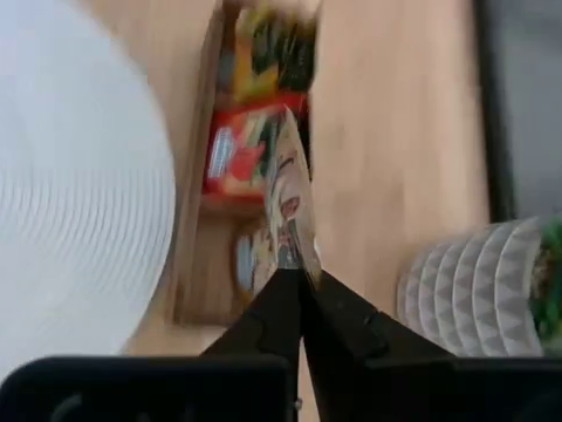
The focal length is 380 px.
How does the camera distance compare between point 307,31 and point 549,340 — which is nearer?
point 549,340

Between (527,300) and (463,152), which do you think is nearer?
(527,300)

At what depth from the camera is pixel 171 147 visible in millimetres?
294

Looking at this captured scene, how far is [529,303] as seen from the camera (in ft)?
0.76

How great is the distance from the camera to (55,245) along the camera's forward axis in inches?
9.74

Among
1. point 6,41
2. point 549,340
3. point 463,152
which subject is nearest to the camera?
point 549,340

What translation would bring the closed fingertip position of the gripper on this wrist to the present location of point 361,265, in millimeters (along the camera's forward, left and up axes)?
(229, -65, -29)

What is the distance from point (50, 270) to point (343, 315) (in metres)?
0.24

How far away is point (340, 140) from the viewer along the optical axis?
360mm

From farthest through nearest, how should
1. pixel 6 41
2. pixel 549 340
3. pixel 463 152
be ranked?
pixel 463 152
pixel 6 41
pixel 549 340

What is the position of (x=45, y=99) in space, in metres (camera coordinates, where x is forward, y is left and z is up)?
(0.264, 0.171, 0.081)

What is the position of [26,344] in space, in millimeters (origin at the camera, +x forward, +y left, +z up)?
(228, 160, -83)

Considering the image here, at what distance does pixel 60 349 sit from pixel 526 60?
58.7 centimetres

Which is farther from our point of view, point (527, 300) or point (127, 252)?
point (127, 252)

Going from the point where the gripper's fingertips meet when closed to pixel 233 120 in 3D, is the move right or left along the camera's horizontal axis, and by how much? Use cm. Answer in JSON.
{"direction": "left", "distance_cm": 3.8}

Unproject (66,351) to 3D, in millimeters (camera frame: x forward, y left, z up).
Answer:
(235, 139, -90)

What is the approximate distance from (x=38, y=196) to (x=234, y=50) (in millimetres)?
171

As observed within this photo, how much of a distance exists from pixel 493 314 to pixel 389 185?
6.11 inches

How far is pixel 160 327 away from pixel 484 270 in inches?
8.98

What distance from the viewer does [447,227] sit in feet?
1.27

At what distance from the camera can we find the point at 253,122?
0.25 meters

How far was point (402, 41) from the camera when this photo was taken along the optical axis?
1.374ft

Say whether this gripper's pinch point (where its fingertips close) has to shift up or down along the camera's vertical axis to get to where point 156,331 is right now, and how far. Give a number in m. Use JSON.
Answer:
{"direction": "down", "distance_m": 0.065}

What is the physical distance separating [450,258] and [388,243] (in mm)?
62

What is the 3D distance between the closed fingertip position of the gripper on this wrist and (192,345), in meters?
0.19

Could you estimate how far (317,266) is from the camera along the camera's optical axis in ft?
0.31

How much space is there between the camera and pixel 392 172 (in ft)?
1.23
